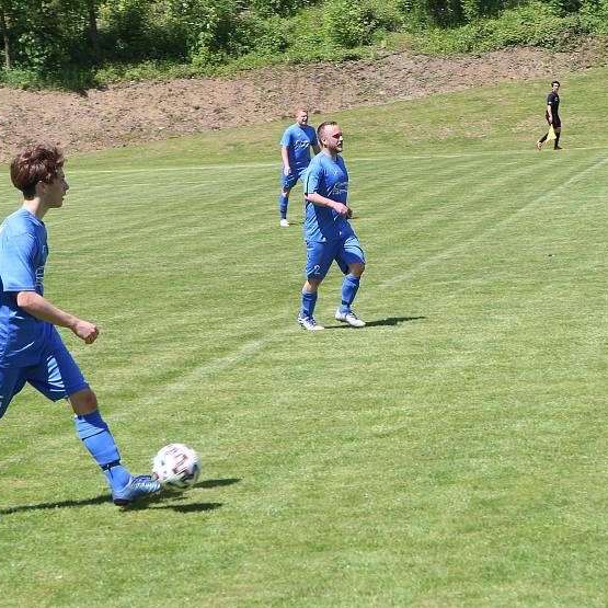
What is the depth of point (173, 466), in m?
7.707
